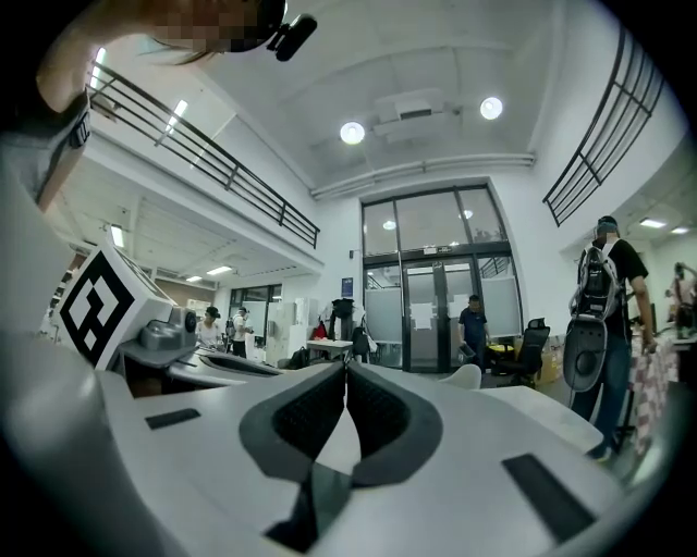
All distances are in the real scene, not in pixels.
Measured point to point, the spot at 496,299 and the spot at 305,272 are 4.4 m apart.
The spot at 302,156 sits 3.6 m from the camera.
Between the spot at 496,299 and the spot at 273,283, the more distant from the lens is the spot at 273,283.
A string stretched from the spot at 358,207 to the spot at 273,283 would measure 3.2 m.
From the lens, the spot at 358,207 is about 4.0 m away.
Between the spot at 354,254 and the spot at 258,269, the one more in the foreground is the spot at 354,254.
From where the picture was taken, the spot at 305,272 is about 4.2 m away.
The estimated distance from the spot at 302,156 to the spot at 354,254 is 3.0 m.
